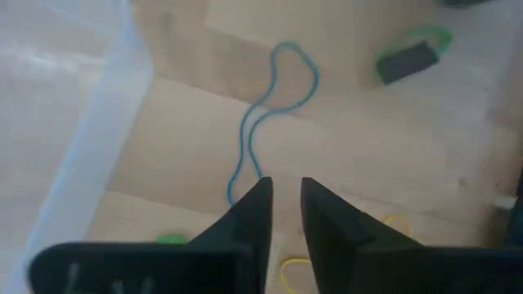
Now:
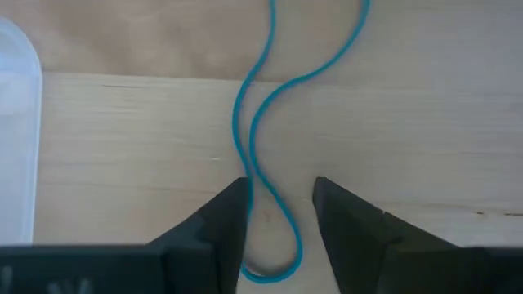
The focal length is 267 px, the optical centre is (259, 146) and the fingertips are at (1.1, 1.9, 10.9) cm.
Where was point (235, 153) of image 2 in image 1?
[238, 146]
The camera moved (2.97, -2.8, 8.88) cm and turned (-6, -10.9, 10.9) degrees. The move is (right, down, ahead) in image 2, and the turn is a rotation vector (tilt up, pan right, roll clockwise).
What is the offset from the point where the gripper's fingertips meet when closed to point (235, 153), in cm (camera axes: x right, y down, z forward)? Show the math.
Same point in image 1: (238, 146)
Lens distortion: small
Without the rotation = (238, 146) rotated by (6, 10.9, -10.9) degrees = (286, 117)
Disparity in x = 286 − 235 = 51 px
Pixels from centre = 286 − 259 = 27 px
Depth = (focal length × move right − pixels from centre × move ahead) ÷ disparity = (267 × 2.97 − 27 × 8.88) ÷ 51 = (792.99 − 239.76) ÷ 51 = 553.23 ÷ 51 = 10.8 cm
Right of the camera = (x − centre x) × depth ÷ focal length = (235 − 259) × 10.8 ÷ 267 = -1.0 cm
Down from the camera = (y − centre y) × depth ÷ focal length = (153 − 146) × 10.8 ÷ 267 = 0.3 cm
Offset = (right, down, depth) − fingertips = (-1.0, 0.3, 10.8) − (1.1, 1.9, 10.9) = (-2.1, -1.6, -0.1) cm
Between the fingers? maybe
